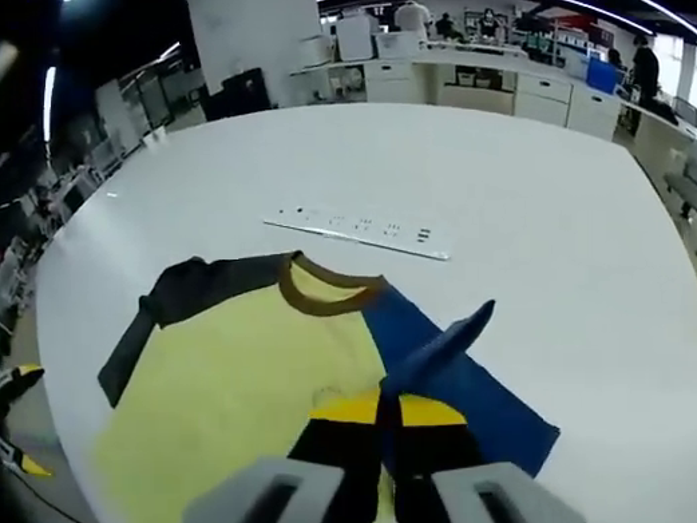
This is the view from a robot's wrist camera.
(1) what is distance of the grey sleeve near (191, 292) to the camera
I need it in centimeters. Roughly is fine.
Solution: 35 centimeters
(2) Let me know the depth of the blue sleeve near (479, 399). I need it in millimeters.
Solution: 203 millimeters
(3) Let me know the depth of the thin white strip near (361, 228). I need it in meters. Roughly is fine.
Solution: 0.39 meters
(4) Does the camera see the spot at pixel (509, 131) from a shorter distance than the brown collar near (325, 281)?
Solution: no
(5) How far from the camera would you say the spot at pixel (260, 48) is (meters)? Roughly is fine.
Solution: 1.97 meters
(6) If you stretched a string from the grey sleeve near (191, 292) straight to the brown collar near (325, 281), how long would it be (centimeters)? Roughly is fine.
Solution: 20 centimeters
